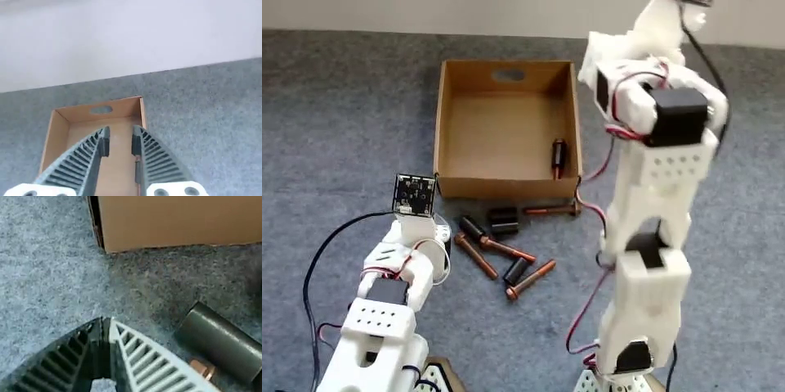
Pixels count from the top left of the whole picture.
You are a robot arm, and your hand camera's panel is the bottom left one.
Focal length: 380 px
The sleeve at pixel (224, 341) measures 1.7 centimeters across.
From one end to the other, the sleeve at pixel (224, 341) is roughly 3.3 centimeters.
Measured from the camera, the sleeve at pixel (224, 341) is 14.7 centimeters away.
